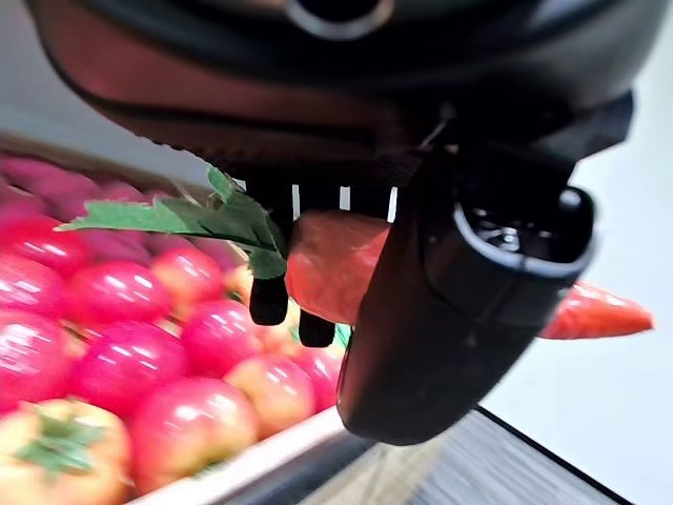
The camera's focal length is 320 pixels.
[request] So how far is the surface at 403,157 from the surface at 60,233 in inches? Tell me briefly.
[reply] Close to 15 in.
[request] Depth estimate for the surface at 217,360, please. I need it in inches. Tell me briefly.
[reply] Close to 10 in.
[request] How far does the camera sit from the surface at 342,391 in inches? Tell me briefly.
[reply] Looks like 3 in.
